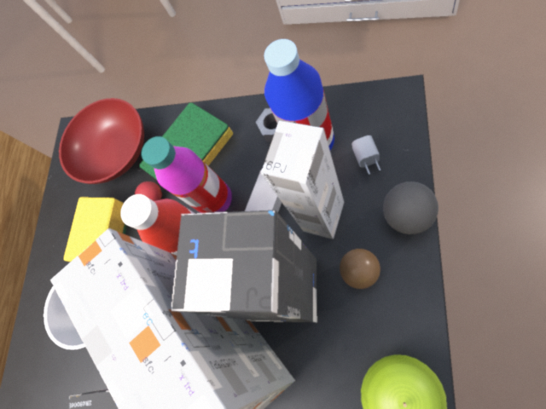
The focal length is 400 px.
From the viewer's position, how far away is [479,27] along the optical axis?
51.50 inches

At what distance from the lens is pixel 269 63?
0.359 meters

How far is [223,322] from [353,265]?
14.4cm

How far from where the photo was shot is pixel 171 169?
0.406 meters

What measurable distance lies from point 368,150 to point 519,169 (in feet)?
2.944

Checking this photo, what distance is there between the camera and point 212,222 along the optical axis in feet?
0.973

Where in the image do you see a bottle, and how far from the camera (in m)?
(295,89), 0.382 m

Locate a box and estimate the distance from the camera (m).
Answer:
(244, 268), 0.279 m

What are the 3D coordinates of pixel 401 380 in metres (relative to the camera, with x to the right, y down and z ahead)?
(0.113, 0.154, 0.350)

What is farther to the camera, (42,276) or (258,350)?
(42,276)

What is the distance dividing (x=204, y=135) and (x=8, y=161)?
439mm

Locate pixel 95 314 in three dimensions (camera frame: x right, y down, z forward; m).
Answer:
(-0.129, 0.080, 0.289)

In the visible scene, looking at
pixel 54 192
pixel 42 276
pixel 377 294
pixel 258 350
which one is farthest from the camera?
pixel 54 192

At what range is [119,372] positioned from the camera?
271 millimetres

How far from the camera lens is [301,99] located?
390mm

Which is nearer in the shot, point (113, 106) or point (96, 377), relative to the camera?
point (96, 377)

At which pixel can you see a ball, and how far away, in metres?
(149,191), 0.521 metres

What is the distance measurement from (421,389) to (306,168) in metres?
0.218

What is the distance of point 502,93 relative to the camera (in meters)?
1.221

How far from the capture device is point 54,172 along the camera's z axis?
613 millimetres
